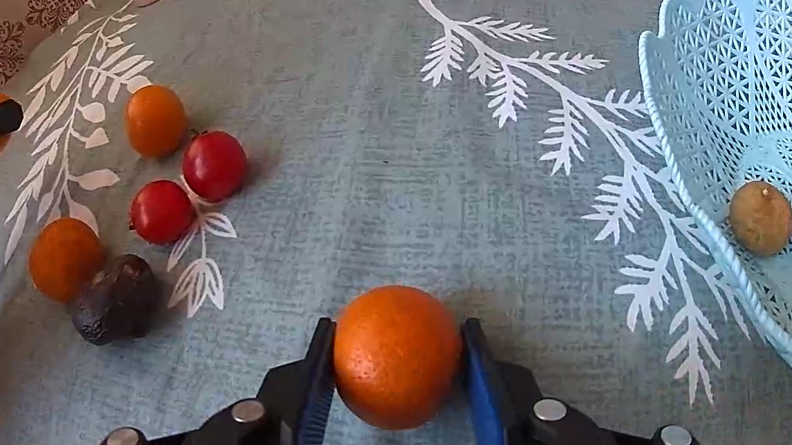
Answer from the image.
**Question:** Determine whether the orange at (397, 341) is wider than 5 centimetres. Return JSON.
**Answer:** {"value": false}

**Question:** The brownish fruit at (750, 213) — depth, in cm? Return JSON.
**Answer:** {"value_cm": 11.1}

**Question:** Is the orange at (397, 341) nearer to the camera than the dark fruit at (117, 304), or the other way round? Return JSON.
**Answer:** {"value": "orange"}

